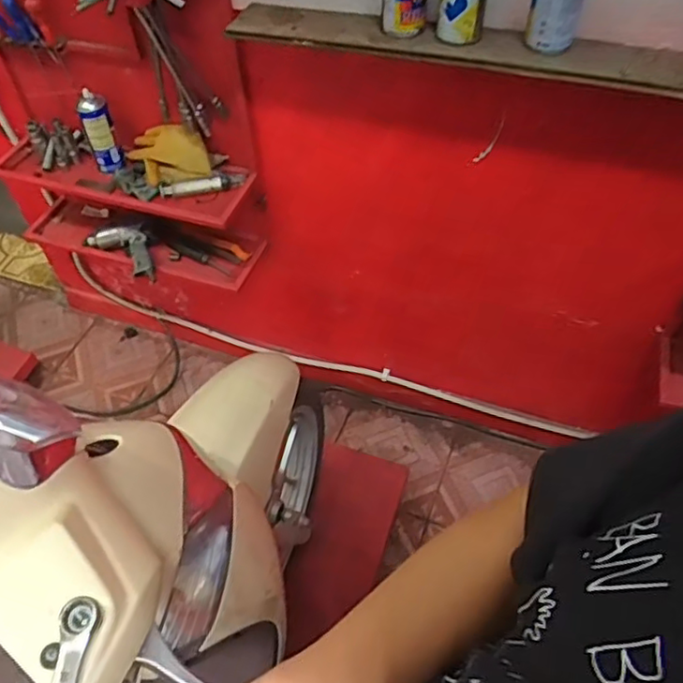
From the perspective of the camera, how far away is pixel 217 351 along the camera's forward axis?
1.902 metres

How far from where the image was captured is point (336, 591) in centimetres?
129.2

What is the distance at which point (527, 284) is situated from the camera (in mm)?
1306

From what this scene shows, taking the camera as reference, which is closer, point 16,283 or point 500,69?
point 500,69

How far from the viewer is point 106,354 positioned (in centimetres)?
189.8

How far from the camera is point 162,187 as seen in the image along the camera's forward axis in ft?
4.051

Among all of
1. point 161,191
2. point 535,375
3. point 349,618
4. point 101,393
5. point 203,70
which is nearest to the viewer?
point 349,618

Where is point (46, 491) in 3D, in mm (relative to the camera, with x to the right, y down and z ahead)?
(-203, 103, 419)

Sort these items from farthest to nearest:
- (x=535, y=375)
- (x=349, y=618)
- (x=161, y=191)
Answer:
(x=535, y=375) > (x=161, y=191) > (x=349, y=618)

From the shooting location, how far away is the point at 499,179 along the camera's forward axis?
1.118 metres

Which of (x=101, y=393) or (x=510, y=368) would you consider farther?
(x=101, y=393)

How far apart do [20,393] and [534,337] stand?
3.738 ft

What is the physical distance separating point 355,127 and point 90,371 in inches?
47.99

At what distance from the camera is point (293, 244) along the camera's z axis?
1404 mm

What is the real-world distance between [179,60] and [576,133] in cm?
68.2

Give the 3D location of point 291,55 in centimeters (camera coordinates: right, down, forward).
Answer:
(-8.2, -47.2, 99.9)

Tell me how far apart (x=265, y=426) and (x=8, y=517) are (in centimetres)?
56.0

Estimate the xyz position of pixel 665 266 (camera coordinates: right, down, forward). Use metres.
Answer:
(0.585, -0.137, 1.152)

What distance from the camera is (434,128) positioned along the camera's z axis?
3.406ft

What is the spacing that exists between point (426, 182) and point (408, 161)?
6.3 cm

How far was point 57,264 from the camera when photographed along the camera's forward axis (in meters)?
1.847

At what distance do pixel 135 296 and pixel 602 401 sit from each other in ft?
4.257

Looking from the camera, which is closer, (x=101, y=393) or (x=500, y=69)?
(x=500, y=69)
